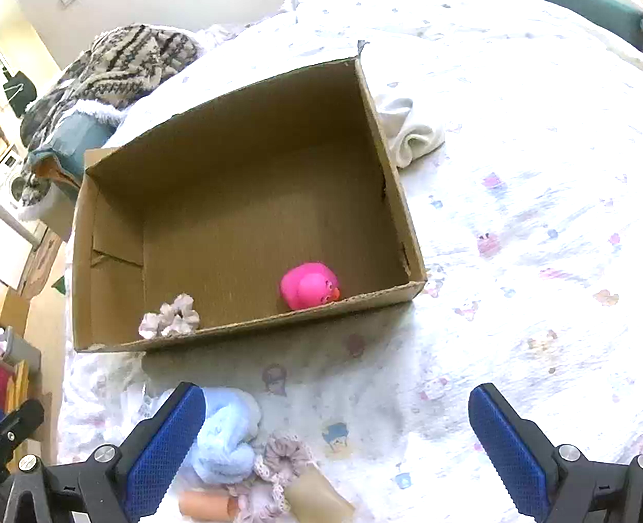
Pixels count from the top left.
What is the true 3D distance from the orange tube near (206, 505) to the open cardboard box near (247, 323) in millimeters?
Approximately 152 mm.
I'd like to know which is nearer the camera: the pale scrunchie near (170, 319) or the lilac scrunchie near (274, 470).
the lilac scrunchie
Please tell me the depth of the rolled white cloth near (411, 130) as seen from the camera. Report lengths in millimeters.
295 mm or so.
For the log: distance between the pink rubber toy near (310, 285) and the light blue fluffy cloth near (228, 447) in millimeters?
~130 mm
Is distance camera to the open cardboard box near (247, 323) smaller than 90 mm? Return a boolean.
False
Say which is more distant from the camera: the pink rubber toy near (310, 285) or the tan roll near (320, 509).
The pink rubber toy is farther.
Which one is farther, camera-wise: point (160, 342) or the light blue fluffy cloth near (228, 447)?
I think point (160, 342).
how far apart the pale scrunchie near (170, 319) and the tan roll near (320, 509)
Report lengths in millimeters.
The distance is about 213 mm.
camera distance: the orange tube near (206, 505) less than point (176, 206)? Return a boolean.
True
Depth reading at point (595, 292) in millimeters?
190 mm or so.
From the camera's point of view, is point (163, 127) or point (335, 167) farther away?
Point (335, 167), I'd say.
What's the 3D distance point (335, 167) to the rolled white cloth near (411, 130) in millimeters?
Best guess: 89 mm.
